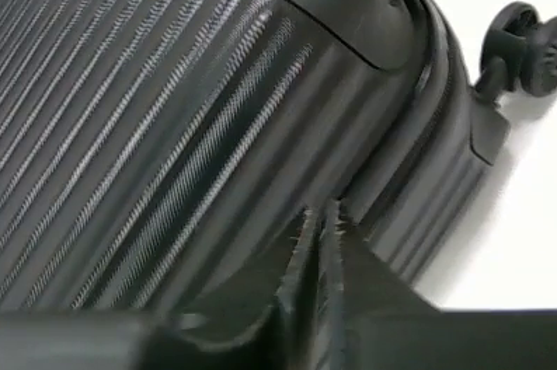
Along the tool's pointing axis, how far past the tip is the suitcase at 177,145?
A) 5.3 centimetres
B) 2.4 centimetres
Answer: A
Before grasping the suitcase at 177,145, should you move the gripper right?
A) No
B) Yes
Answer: A
